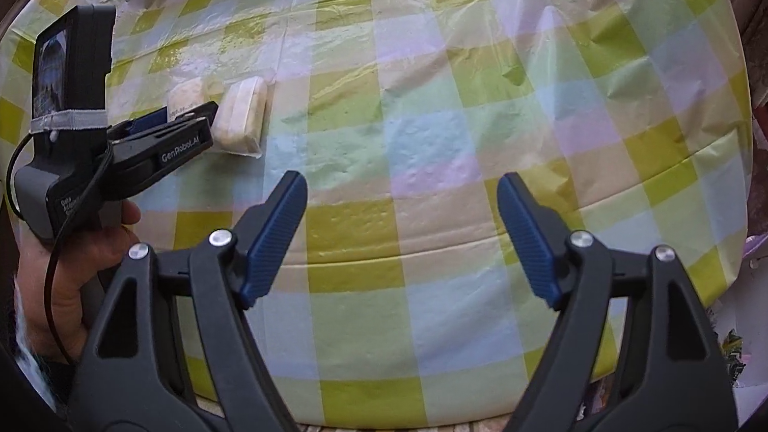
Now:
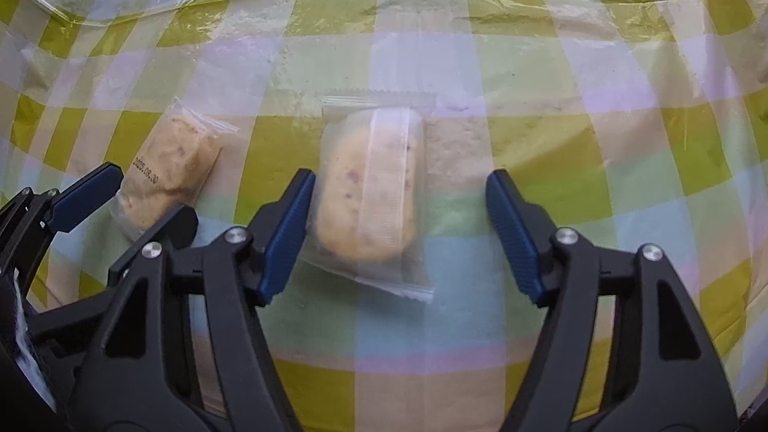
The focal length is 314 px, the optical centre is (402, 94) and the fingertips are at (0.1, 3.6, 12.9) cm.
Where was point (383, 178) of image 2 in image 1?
[242, 106]
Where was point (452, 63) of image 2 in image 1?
[298, 51]
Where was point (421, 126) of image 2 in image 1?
[264, 84]
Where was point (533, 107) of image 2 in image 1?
[341, 66]
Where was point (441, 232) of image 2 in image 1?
[275, 133]
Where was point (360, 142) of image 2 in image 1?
[235, 94]
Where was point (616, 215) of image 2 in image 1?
[386, 120]
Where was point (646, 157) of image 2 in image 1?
[422, 84]
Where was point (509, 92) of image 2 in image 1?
[327, 60]
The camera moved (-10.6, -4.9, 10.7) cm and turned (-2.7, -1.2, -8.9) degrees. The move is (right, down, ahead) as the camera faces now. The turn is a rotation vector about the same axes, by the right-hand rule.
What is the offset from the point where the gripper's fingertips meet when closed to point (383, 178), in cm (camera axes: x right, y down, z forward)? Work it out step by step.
In image 1: (242, 106)
Lens distortion: too large to triangulate
Depth by eye ≈ 10.6 cm
Right of the camera = (x − centre x) × depth ÷ focal length = (383 − 402) × 10.6 ÷ 314 = -0.6 cm
Down from the camera = (y − centre y) × depth ÷ focal length = (178 − 94) × 10.6 ÷ 314 = 2.8 cm
Offset = (right, down, depth) − fingertips = (-0.6, 2.8, 10.6) − (0.1, 3.6, 12.9) = (-0.7, -0.8, -2.3) cm
If I closed now, would that point be between the fingertips? maybe
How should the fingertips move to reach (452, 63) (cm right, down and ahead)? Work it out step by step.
In image 1: (298, 51)
Lens distortion: small
Corrected for the turn = (298, 51) rotated by (2.7, 1.2, 8.9) degrees = (313, 21)
Disparity in x = 313 − 452 = -139 px
Pixels from centre = 313 − 402 = -89 px
Depth = (focal length × move right − pixels from centre × move ahead) ÷ disparity = (314 × (-10.6) − (-89) × 10.7) ÷ (-139) = (-3328.4 − (-952.3)) ÷ (-139) = -2376.1 ÷ (-139) = 17.1 cm
Right of the camera = (x − centre x) × depth ÷ focal length = (452 − 402) × 17.1 ÷ 314 = 2.7 cm
Down from the camera = (y − centre y) × depth ÷ focal length = (63 − 94) × 17.1 ÷ 314 = -1.7 cm
Offset = (right, down, depth) − fingertips = (2.7, -1.7, 17.1) − (0.1, 3.6, 12.9) = (2.6, -5.3, 4.2) cm
If I closed now, would that point be between the fingertips? no
